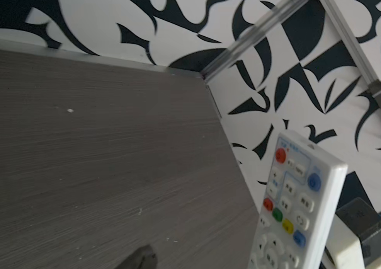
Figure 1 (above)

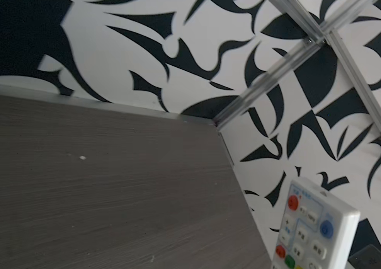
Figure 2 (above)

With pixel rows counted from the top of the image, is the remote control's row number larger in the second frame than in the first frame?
yes
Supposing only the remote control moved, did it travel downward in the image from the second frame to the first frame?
no
